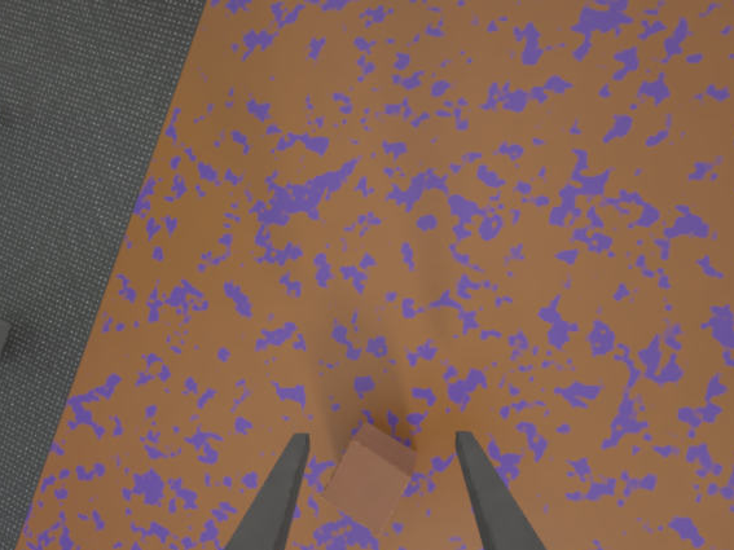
* **gripper-frame offset to the block:** left: 0.5 centimetres, down: 1.4 centimetres, back: 0.6 centimetres
* **Image up/down needed from the gripper axis for point <266, 347>:** up
* **lateral correction for point <532, 408>:** right
* **point <36, 493> approach depth from the fingertips:** 4.2 centimetres
* **gripper lateral delta to point <36, 493>:** left: 20.0 centimetres
* **estimated depth of point <266, 347>:** 19.6 centimetres
* **required vertical gripper shift to point <532, 408>, wrist frame:** up: 0.3 centimetres
